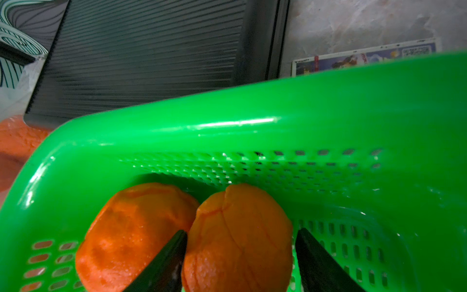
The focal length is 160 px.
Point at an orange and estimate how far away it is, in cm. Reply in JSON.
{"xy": [239, 247], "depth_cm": 7.3}
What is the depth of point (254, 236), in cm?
7.7
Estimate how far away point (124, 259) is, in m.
0.087
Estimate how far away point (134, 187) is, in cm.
10.9
